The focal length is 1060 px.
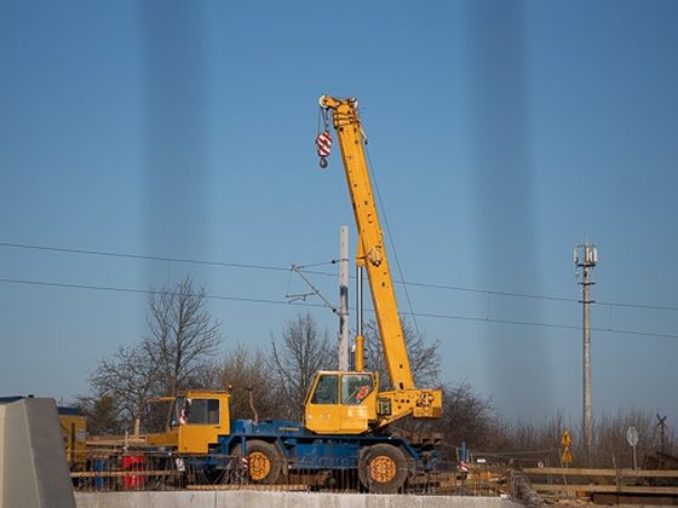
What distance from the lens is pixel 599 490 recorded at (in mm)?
30505

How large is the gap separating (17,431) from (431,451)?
1954cm

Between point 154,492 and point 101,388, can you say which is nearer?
point 154,492

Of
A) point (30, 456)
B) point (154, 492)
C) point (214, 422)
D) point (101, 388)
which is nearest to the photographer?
point (30, 456)

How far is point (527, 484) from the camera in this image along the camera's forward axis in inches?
940

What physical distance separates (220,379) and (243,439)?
20.5m

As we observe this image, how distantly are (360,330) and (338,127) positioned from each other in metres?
5.86

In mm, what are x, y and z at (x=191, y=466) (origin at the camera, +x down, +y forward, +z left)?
(5577, 27789, 3860)

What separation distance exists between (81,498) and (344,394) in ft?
25.4

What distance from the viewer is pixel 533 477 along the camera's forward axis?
34.4m

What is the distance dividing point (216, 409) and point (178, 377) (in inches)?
632

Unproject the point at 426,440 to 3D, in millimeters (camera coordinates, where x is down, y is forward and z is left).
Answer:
(5160, 29305, -2420)

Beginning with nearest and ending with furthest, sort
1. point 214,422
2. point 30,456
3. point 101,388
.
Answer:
1. point 30,456
2. point 214,422
3. point 101,388

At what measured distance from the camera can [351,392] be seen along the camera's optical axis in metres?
28.4

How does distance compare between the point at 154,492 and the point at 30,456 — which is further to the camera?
the point at 154,492

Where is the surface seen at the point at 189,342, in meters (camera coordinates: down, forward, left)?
(3.77, 44.88, 6.34)

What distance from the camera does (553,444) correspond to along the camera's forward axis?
4655 centimetres

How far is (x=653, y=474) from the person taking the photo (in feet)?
98.7

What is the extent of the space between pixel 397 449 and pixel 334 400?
2.10 meters

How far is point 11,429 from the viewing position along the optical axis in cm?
1152

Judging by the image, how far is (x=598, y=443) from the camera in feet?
148

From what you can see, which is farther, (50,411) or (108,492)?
(108,492)

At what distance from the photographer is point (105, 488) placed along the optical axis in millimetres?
25980
